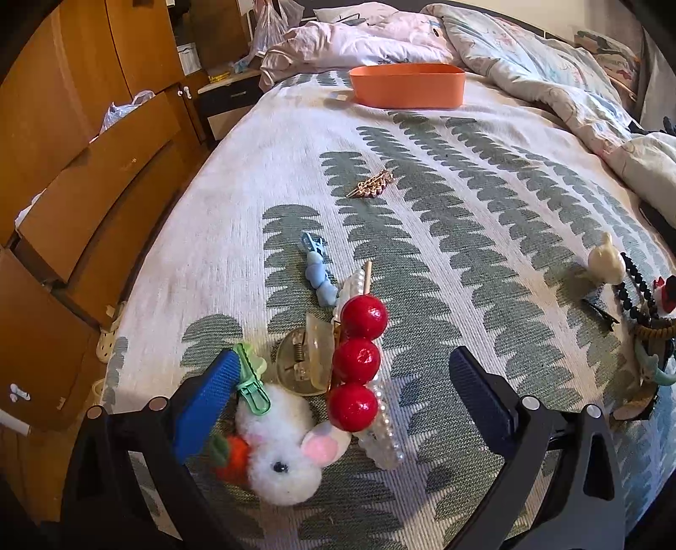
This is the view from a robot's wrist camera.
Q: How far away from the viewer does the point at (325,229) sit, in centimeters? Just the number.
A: 19.5
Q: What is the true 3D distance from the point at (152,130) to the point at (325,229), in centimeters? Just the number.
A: 98.4
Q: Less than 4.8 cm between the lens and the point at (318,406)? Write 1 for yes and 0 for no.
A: 0
